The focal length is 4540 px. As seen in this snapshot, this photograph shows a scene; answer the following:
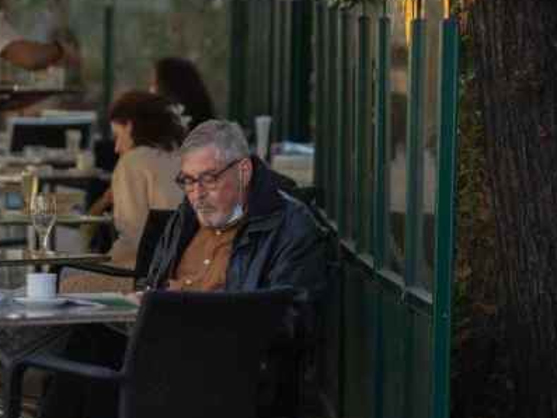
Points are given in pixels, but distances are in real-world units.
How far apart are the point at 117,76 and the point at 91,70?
15.6 inches

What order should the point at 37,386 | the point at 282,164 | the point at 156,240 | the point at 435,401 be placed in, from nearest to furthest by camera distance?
the point at 435,401 < the point at 156,240 < the point at 37,386 < the point at 282,164

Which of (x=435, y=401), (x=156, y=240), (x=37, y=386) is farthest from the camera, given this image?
(x=37, y=386)

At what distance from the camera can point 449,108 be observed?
43.3ft

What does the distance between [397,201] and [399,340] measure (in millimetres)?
540

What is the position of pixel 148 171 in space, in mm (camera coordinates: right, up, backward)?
(-551, 157, -19171)

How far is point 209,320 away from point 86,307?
3.46ft

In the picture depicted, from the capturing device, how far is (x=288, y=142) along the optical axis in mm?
27364

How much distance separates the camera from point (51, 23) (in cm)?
3745

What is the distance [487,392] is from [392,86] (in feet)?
3.81

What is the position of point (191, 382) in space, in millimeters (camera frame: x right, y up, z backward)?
(-243, -484, -12666)

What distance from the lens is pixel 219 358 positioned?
12.7 meters

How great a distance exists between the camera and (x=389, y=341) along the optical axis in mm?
15337

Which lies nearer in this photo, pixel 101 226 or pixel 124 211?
pixel 124 211

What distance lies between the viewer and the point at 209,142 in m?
14.7

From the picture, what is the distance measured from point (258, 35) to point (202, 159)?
1698 centimetres

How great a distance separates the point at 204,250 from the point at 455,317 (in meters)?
1.30

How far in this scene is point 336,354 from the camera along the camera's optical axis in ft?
59.7

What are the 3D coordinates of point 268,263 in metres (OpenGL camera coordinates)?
(-0.03, -0.17, -14.64)

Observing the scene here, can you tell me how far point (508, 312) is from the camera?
14607mm

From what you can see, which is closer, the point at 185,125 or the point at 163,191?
the point at 163,191

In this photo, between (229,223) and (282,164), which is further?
(282,164)

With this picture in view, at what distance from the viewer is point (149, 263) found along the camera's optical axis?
53.9ft
